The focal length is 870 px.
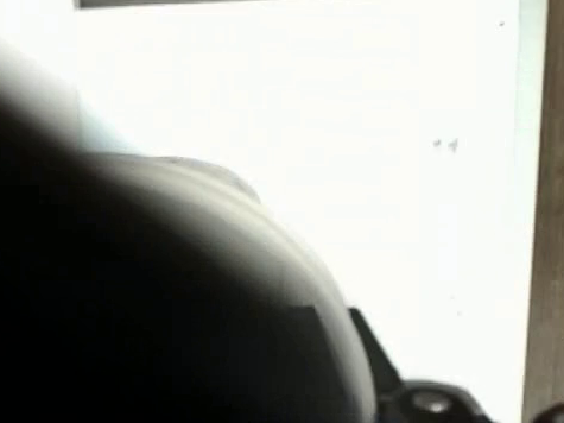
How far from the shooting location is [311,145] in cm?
37.2

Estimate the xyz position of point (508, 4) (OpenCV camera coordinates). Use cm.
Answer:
(8.7, -8.1, 36.7)

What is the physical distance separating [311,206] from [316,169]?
1.6 centimetres

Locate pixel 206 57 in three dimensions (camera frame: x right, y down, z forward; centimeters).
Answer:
(-3.2, -6.2, 35.8)

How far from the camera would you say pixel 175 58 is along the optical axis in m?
0.36

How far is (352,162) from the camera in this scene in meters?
0.38

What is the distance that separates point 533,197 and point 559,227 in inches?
0.65

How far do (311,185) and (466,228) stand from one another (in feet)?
0.23

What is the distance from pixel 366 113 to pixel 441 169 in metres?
0.04

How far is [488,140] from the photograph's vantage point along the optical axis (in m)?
0.38

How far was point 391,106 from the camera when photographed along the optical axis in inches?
14.73

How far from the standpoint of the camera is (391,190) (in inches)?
15.02

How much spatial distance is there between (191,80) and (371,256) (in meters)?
0.11

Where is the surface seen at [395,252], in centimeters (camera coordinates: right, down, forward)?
(4.8, 1.8, 38.6)

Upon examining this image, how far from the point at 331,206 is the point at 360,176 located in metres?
0.02

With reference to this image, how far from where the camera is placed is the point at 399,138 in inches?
14.86

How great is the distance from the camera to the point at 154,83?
0.36 metres

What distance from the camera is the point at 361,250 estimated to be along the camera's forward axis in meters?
0.38
